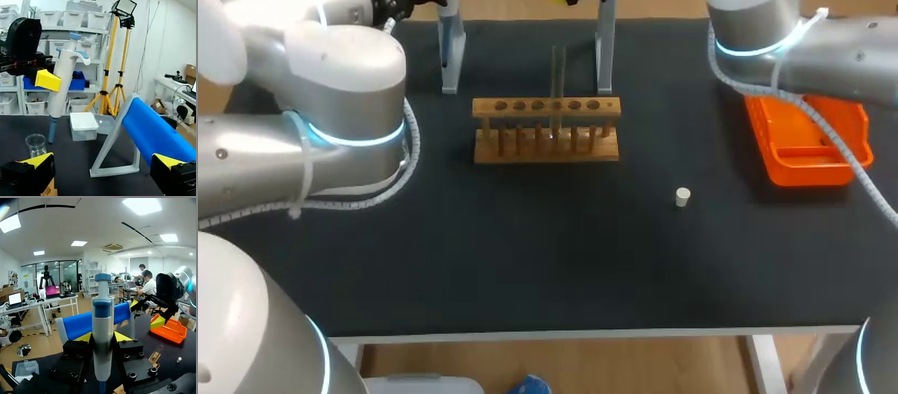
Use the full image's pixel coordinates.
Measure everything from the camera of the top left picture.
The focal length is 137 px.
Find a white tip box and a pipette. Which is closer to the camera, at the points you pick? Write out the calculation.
White tip box: pixel (85, 124), depth ≈ 54.0 cm
Pipette: pixel (64, 80), depth ≈ 19.7 cm
Compare the depths: 19.7 < 54.0
Closer to the camera: pipette
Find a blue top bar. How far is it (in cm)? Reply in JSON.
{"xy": [153, 131], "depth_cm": 21.1}
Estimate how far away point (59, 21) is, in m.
1.516
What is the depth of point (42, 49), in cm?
153.2
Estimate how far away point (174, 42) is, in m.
2.430
